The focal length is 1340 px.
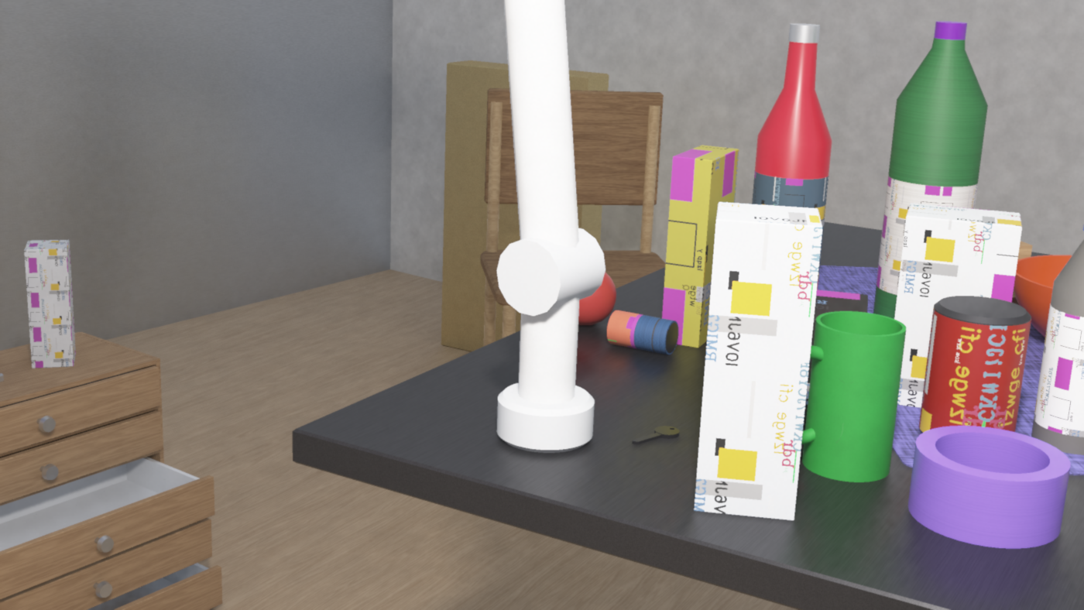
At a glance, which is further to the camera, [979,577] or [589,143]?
[589,143]

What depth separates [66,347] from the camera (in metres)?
2.358

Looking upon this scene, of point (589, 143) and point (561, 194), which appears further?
point (589, 143)

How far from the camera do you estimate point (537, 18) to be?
95.9cm

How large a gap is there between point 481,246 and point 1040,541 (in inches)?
119.56

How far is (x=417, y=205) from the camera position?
4.750 metres

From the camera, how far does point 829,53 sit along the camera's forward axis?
145.91 inches

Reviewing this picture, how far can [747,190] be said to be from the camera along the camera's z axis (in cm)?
394.3

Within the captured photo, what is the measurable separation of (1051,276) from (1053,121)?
7.052ft

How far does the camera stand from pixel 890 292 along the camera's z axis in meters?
1.368

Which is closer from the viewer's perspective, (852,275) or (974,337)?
(974,337)

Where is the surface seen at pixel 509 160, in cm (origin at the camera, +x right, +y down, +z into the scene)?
(-7.8, -34.4, 319.3)

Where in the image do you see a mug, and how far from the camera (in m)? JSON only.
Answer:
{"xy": [853, 395], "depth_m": 0.973}

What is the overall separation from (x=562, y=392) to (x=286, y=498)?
200.7 cm

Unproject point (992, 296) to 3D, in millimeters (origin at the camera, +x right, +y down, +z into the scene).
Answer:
(373, -7, 1109)

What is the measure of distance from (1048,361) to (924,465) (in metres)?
0.214

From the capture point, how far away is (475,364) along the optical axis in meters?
1.222

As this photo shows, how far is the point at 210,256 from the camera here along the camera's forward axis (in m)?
4.206
